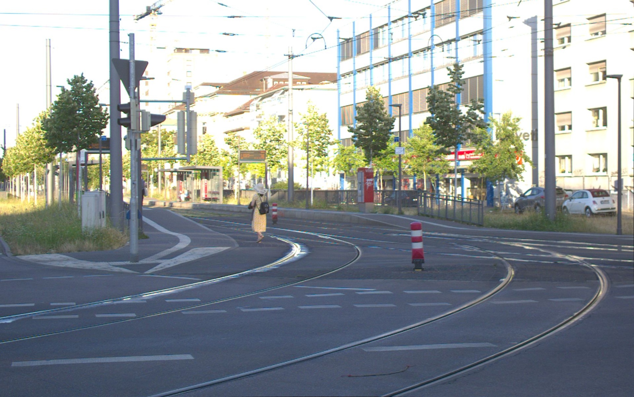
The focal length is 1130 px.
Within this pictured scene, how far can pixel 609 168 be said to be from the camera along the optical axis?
68661 mm

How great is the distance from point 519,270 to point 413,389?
36.6 feet

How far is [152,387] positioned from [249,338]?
8.78ft

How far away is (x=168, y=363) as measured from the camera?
9755mm

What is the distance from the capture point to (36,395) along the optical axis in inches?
330

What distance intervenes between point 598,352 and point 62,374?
4.67 m

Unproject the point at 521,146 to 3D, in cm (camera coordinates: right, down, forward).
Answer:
(1298, -296, 7103)

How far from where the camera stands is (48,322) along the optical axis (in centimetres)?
1280

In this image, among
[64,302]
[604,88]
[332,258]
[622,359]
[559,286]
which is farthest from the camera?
[604,88]

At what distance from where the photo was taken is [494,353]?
10.2 m

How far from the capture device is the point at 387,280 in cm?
1727

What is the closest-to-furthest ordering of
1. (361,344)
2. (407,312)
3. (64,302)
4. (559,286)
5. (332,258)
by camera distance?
(361,344)
(407,312)
(64,302)
(559,286)
(332,258)

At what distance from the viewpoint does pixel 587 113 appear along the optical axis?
70606 mm

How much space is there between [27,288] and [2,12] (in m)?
10.6

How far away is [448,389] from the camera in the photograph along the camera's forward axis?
8396 millimetres

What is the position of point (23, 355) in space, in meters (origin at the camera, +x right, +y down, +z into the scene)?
(-2.67, 1.46, 10.34)

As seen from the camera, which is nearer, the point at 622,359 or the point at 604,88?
the point at 622,359

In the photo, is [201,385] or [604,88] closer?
[201,385]

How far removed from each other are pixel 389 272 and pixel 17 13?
1169 centimetres

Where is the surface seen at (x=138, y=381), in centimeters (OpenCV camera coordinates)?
(-138, 146, 886)

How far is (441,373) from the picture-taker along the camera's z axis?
9.16 m

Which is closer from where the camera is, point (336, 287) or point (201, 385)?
point (201, 385)

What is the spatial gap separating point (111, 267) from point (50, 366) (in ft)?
37.1
